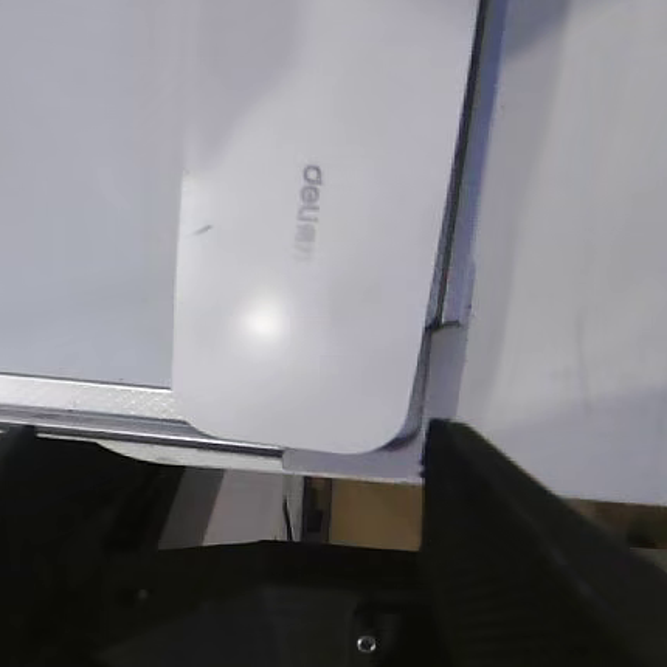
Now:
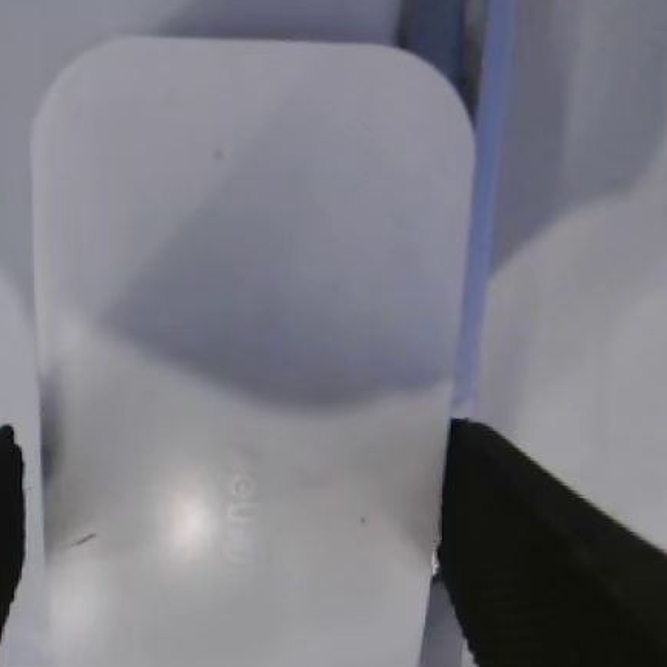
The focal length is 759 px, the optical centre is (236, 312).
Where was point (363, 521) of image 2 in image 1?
[388, 237]
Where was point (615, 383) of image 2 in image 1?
[601, 209]
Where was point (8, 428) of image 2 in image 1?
on the gripper
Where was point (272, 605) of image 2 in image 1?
[322, 296]
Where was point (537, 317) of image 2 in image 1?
[543, 150]
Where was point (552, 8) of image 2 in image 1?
out of view
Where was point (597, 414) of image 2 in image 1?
[587, 234]
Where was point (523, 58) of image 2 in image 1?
out of view
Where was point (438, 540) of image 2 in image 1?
on the gripper
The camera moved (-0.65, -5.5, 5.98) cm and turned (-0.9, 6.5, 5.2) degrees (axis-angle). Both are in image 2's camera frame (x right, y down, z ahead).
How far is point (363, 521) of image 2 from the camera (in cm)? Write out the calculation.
Same point in image 1: (388, 237)
Lens distortion: small
With the camera's turn undone = (388, 237) rotated by (0.9, -6.5, -5.2) degrees = (293, 217)
Shift in y = 217 − 521 = -304 px
Pixels from centre = 217 − 312 = -95 px
Depth = (focal length × move down − pixels from centre × move ahead) ÷ shift = (759 × (-5.5) − (-95) × 5.98) ÷ (-304) = (-4174.5 − (-568.1)) ÷ (-304) = -3606.4 ÷ (-304) = 11.9 cm
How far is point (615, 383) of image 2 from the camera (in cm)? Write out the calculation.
Same point in image 1: (601, 209)
Lens distortion: small
With the camera's turn undone = (601, 209) rotated by (0.9, -6.5, -5.2) degrees = (490, 174)
Shift in y = 174 − 383 = -209 px
Pixels from centre = 174 − 312 = -138 px
Depth = (focal length × move down − pixels from centre × move ahead) ÷ shift = (759 × (-5.5) − (-138) × 5.98) ÷ (-209) = (-4174.5 − (-825.24)) ÷ (-209) = -3349.26 ÷ (-209) = 16.0 cm
